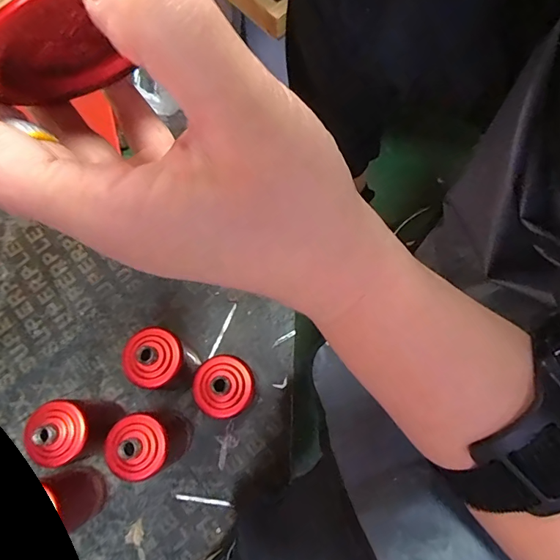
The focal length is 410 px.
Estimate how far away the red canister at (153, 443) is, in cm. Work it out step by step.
Edges: (104, 444), (189, 444)
True size ≈ 12.3 cm
Size in pixels = 189 - 104 = 85 px
Distance from the camera = focal length × true size / size in pixels = 410 × 12.3 / 85 = 59.3 cm
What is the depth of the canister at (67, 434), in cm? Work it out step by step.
Edges: (24, 447), (122, 407)
True size ≈ 15.5 cm
Size in pixels = √((122 - 24)² + (447 - 407)²) = 106 px
Distance from the camera = focal length × true size / size in pixels = 410 × 15.5 / 106 = 60.0 cm
